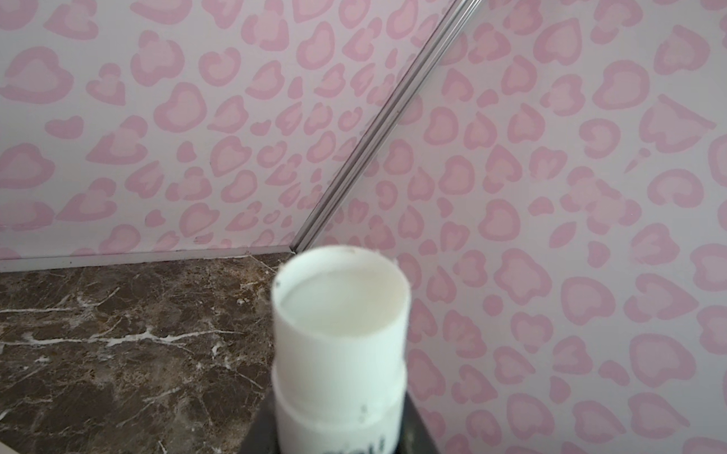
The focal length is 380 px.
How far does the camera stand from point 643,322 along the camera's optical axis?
23.39 inches

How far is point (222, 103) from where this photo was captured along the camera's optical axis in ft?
1.723

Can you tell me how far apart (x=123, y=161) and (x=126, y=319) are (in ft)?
0.659

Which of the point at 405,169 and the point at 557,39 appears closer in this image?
the point at 557,39

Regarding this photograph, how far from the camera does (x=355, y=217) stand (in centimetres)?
85.2

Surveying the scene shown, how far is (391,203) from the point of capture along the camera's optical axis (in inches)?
31.71

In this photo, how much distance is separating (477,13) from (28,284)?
2.670ft

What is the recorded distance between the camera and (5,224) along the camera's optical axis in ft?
1.434

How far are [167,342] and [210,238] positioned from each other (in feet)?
0.746

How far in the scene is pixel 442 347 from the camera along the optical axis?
2.463ft

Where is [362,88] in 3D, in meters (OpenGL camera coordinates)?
(-0.005, 0.247, -0.701)

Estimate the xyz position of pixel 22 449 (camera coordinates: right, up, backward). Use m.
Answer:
(-0.324, -0.196, -0.348)

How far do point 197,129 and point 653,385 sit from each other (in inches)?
29.13

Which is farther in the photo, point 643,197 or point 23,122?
point 643,197

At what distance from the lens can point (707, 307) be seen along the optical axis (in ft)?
1.832

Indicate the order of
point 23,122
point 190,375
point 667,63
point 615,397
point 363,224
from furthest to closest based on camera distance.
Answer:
point 363,224, point 615,397, point 667,63, point 190,375, point 23,122

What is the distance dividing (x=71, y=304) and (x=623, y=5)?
88.8cm

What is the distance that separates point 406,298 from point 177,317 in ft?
1.890

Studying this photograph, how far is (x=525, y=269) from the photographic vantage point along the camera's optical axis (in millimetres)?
673

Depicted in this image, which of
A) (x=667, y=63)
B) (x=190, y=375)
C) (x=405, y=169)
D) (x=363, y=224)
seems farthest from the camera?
(x=363, y=224)

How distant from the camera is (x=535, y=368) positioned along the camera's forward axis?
66.9 cm

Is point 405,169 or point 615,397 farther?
point 405,169

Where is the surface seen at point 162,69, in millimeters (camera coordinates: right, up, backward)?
(-251, 184, -438)
